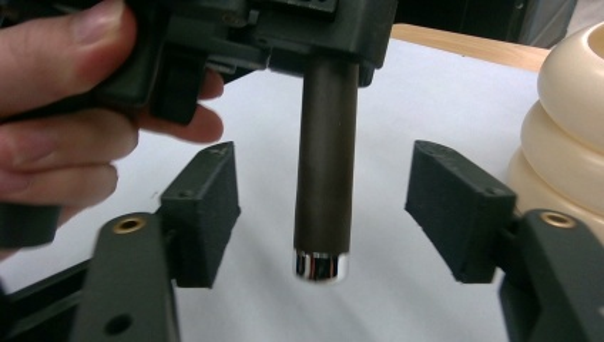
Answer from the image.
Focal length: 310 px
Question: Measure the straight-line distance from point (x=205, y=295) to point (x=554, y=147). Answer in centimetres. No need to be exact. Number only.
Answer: 21

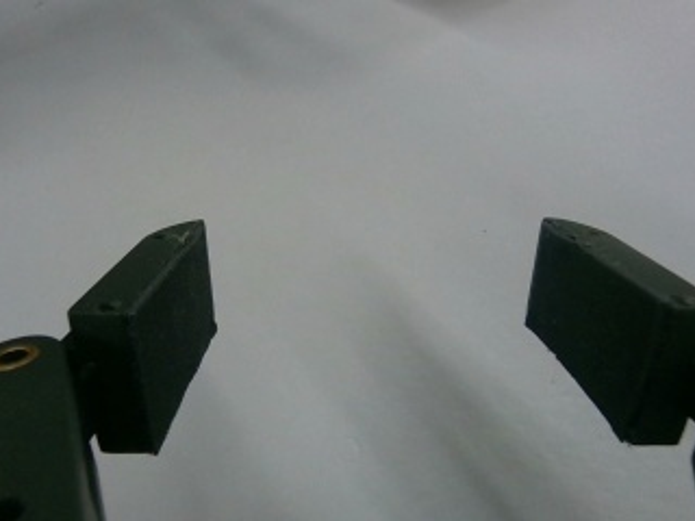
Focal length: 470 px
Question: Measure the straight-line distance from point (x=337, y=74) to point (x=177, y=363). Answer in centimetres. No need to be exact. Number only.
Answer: 20

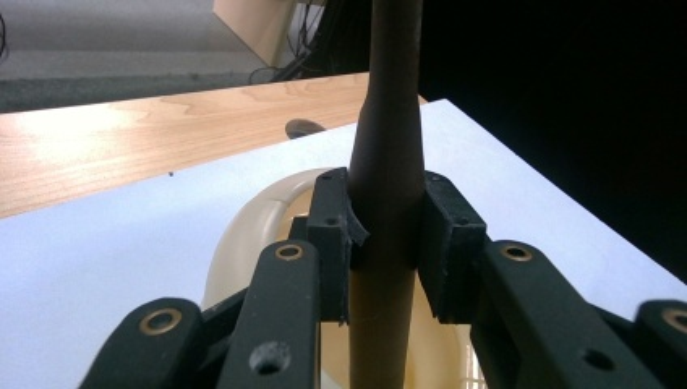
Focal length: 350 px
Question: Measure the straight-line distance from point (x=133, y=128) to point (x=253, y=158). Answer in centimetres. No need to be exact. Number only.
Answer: 9

